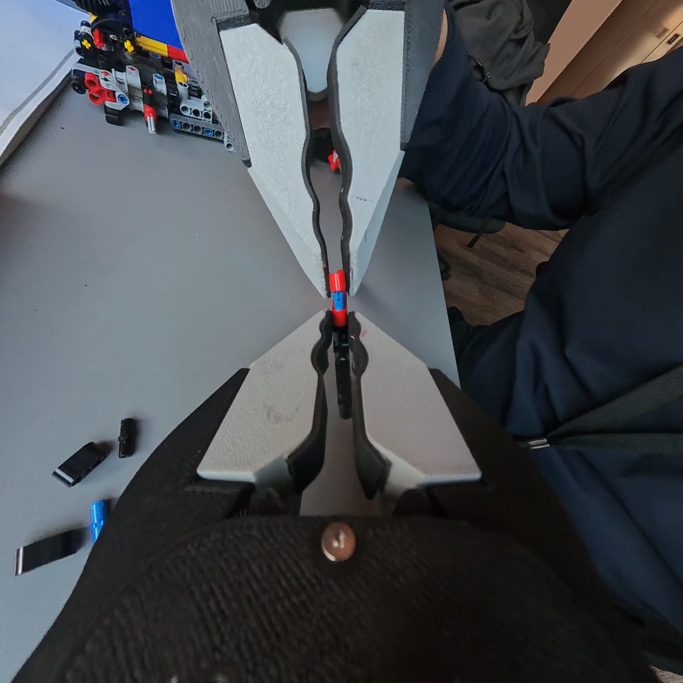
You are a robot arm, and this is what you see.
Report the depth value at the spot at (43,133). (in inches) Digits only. 7.2
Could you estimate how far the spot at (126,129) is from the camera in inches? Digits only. 8.4
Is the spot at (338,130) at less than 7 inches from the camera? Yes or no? yes
